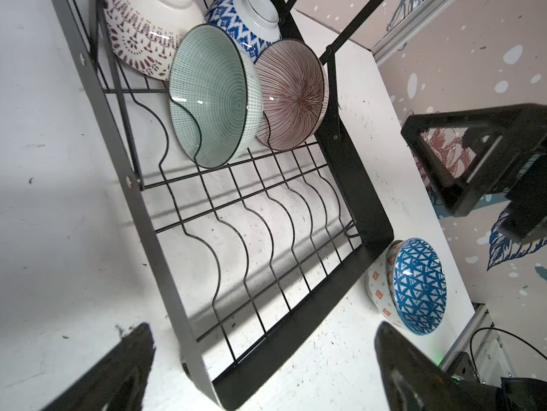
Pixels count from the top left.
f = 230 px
Is it the case that pixel (125, 255) lies farther from the camera than pixel (335, 364)? Return a boolean.
Answer: false
Estimate the distance from the camera to pixel (261, 330). Use inches.
Answer: about 9.5 inches
Checking: how far is pixel (481, 18) from my camera right now? Use inches.
Answer: about 22.1 inches
Range to pixel (349, 203)? Use inches.
Answer: about 13.8 inches
How far from pixel (261, 330) is pixel (349, 203)? Use inches.
Answer: about 8.2 inches
